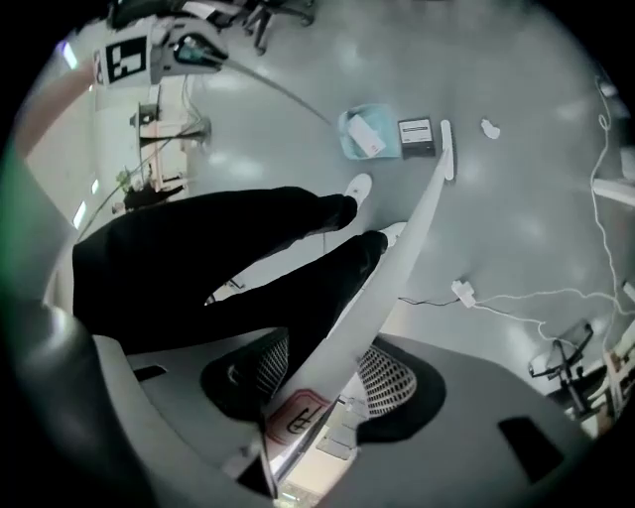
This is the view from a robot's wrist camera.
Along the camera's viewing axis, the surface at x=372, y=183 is 26.6 inches out.
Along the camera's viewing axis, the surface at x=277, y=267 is 52.5 inches out.
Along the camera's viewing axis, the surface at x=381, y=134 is 21.8 inches out.
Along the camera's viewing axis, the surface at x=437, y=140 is 17.7 inches out.
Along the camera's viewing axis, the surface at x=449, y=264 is 24.5 inches out.
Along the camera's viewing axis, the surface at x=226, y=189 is 50.0 inches out.
